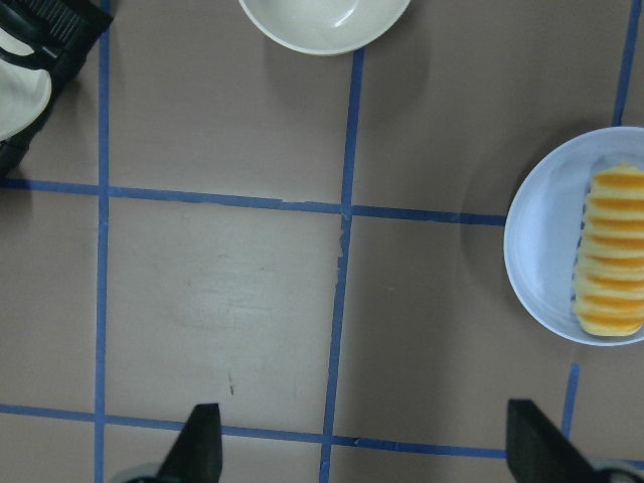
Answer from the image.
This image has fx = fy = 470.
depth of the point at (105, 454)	50 cm.
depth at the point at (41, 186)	46 cm.
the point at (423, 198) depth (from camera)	45 cm.
